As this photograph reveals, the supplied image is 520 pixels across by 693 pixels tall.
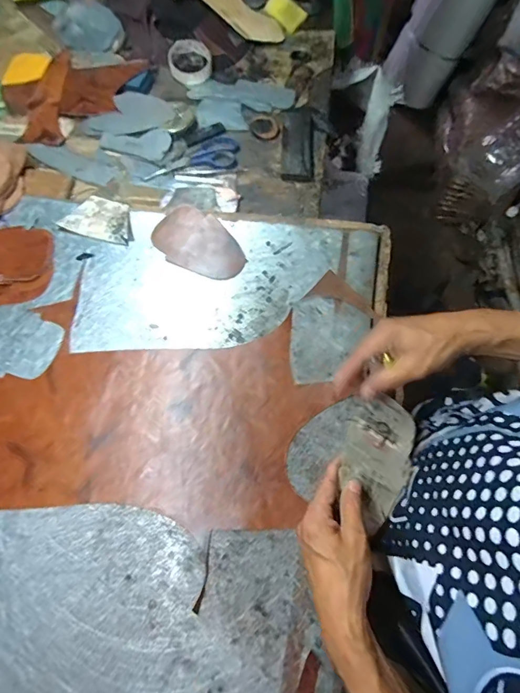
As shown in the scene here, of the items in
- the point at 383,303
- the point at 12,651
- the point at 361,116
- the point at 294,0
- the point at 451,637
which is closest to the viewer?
the point at 451,637

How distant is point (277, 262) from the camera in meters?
0.62

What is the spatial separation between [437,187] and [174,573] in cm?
167.3

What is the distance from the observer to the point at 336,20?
91.0 centimetres

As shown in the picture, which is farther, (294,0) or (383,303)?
(294,0)

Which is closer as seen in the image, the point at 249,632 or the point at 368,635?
the point at 368,635

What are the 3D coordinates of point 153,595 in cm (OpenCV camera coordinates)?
(-12.0, 28.0, 46.0)

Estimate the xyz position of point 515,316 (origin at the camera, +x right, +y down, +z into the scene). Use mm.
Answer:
(242, -29, 388)

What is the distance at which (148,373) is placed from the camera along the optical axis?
1.839ft

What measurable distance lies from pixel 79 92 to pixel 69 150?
13.7 cm

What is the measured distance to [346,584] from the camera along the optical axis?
13.61 inches

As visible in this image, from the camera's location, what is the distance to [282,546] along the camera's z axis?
47.5 centimetres

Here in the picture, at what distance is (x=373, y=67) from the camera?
0.98 metres

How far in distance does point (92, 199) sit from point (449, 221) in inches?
58.82

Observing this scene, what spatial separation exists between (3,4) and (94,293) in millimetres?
787

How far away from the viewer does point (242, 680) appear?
16.87 inches

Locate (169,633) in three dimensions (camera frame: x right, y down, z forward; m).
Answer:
(-0.099, 0.313, 0.446)

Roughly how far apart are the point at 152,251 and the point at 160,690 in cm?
55.3

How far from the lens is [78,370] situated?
1.844ft

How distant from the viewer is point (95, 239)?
64.8cm

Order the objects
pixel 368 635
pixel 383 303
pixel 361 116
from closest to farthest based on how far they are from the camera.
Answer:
pixel 368 635 < pixel 383 303 < pixel 361 116

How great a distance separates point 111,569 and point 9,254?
1.578ft

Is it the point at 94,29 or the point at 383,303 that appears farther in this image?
the point at 94,29
